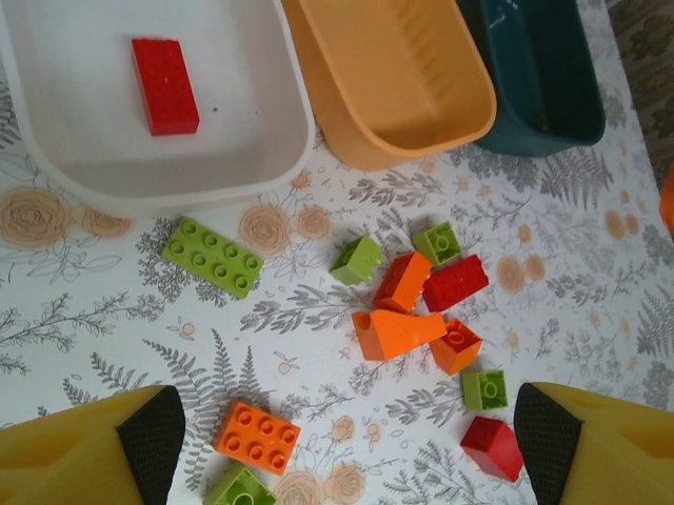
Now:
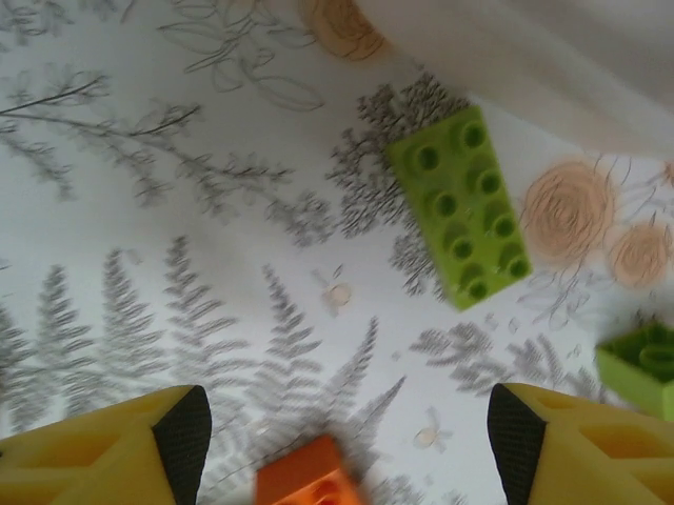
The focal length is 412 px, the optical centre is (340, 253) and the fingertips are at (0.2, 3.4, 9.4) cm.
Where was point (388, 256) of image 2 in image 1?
[198, 297]
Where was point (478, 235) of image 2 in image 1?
[226, 262]
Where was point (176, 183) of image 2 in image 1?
[76, 331]
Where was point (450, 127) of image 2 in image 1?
[180, 230]
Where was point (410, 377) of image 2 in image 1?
[251, 344]
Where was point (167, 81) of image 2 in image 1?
[44, 293]
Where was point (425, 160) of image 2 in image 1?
[179, 249]
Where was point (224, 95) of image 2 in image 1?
[74, 282]
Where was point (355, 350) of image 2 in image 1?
[215, 349]
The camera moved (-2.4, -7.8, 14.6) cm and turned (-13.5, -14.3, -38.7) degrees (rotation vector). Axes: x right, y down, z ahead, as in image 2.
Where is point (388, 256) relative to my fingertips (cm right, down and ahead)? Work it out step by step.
Same point in image 1: (198, 297)
Lens distortion: small
Corrected for the turn = (198, 297) rotated by (13.5, 14.3, 38.7) degrees = (332, 143)
Disparity in y = 143 - 256 = -113 px
Pixels from centre = 143 - 253 = -110 px
Depth = (focal length · move down - pixels from centre · move ahead) / disparity = (412 · (-7.8) - (-110) · 14.6) / (-113) = (-3213.6 - (-1606)) / (-113) = -1607.6 / (-113) = 14.2 cm
Right of the camera = (x - centre x) · depth / focal length = (388 - 340) · 14.2 / 412 = 1.7 cm
Down from the camera = (y - centre y) · depth / focal length = (256 - 253) · 14.2 / 412 = 0.1 cm
Offset = (right, down, depth) - fingertips = (1.7, 0.1, 14.2) - (0.2, 3.4, 9.4) = (1.5, -3.3, 4.8) cm
If I closed now, would that point be between the fingertips? no
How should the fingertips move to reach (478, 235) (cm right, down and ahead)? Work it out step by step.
Same point in image 1: (226, 262)
Lens distortion: small
Corrected for the turn = (226, 262) rotated by (13.5, 14.3, 38.7) degrees = (374, 131)
Disparity in x = 374 - 478 = -104 px
Pixels from centre = 374 - 340 = 34 px
Depth = (focal length · move right - pixels from centre · move ahead) / disparity = (412 · (-2.4) - 34 · 14.6) / (-104) = (-988.8 - 496.4) / (-104) = -1485.2 / (-104) = 14.3 cm
Right of the camera = (x - centre x) · depth / focal length = (478 - 340) · 14.3 / 412 = 4.8 cm
Down from the camera = (y - centre y) · depth / focal length = (235 - 253) · 14.3 / 412 = -0.6 cm
Offset = (right, down, depth) - fingertips = (4.8, -0.6, 14.3) - (0.2, 3.4, 9.4) = (4.6, -4.0, 4.9) cm
If I closed now, would that point be between the fingertips? no
